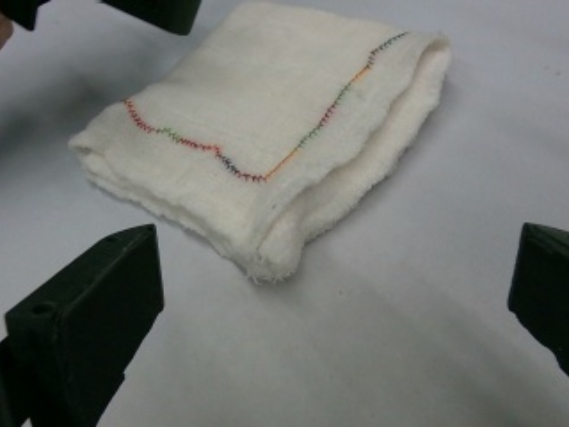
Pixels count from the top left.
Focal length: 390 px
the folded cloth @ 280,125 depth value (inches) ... 6.9
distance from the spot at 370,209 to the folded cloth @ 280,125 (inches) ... 2.2
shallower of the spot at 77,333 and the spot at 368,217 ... spot at 77,333
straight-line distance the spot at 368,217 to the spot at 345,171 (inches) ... 0.9
